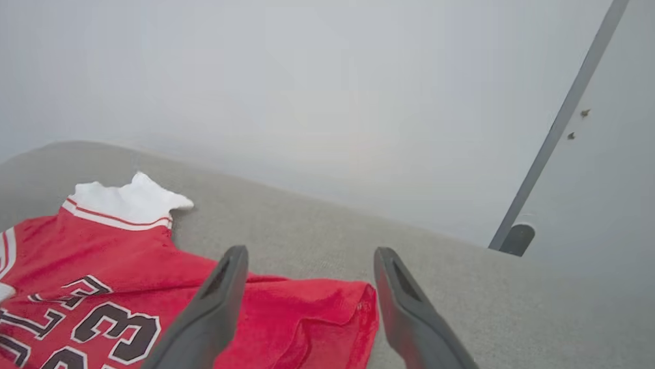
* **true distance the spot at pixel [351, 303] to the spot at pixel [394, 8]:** 42.8 cm
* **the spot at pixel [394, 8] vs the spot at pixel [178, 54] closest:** the spot at pixel [394, 8]
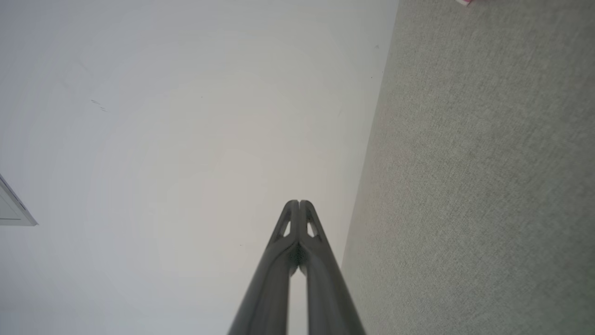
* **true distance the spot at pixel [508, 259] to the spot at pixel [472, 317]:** 5.3 cm
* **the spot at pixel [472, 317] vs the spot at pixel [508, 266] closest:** the spot at pixel [508, 266]
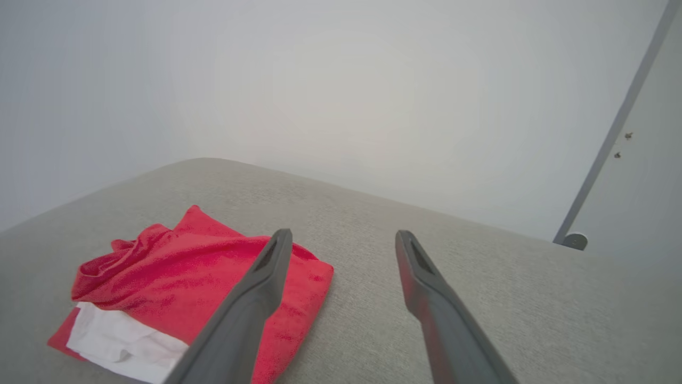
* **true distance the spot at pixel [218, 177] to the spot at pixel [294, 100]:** 29.1 cm
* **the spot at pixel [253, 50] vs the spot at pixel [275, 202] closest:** the spot at pixel [275, 202]
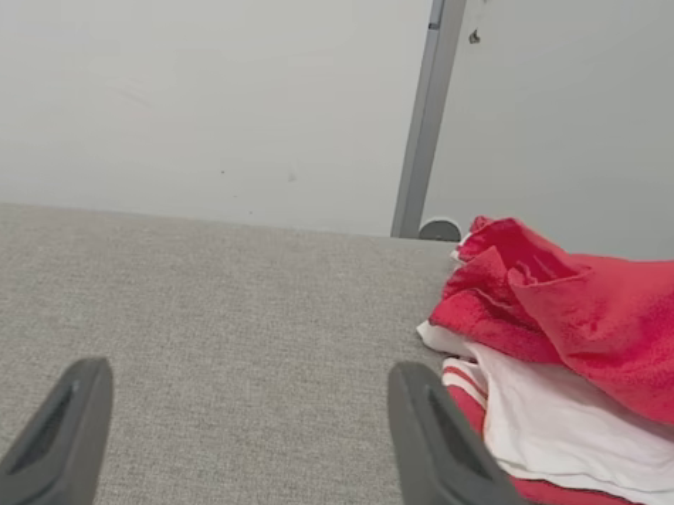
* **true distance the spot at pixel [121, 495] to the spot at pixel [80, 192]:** 48.5 cm
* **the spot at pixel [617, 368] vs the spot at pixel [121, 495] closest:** the spot at pixel [121, 495]
